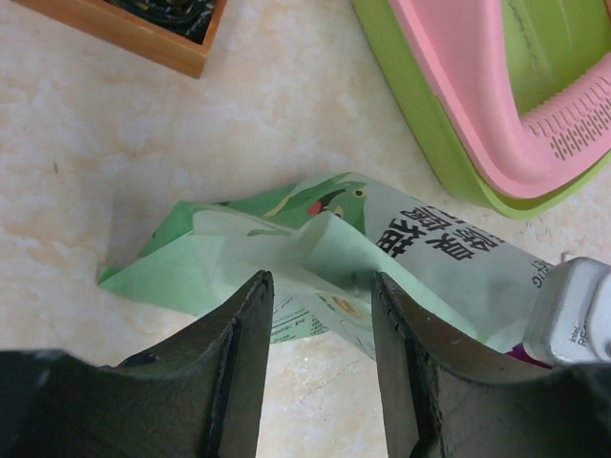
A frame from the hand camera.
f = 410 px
Question: depth of the surface at 23,112
Answer: Roughly 12.1 in.

Question: Need depth of the surface at 158,63 from the camera.
Answer: Roughly 13.5 in.

Question: The surface at 480,356 closer than 1 in to the lens?
Answer: No.

Question: What depth does the camera see the surface at 15,156 at?
Answer: Roughly 12.0 in.

Question: At what distance from the camera does the surface at 600,139 appear?
Answer: Roughly 15.6 in.

Question: Out of the surface at 197,82 and the surface at 550,217, which is closer in?
Answer: The surface at 197,82.

